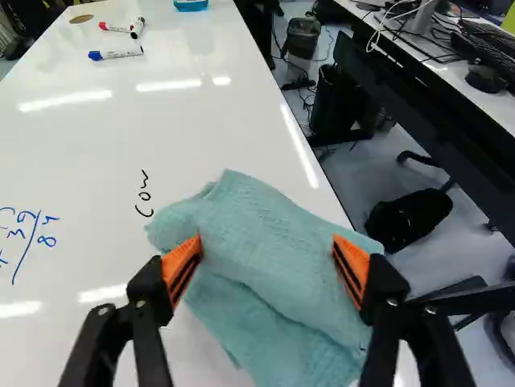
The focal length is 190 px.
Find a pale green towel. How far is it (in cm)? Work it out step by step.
Pixel: (265, 234)
Edge pixels: (226, 351), (301, 208)
Apparent span = sqrt((301 - 226)**2 + (351 - 208)**2) = 161 px
Actual span ~ 14.9 cm
Depth = focal length * actual span / apparent span = 190 * 14.9 / 161 = 17.6 cm
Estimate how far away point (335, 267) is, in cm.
16.5
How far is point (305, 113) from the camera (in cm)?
162.1
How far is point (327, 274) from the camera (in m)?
0.158
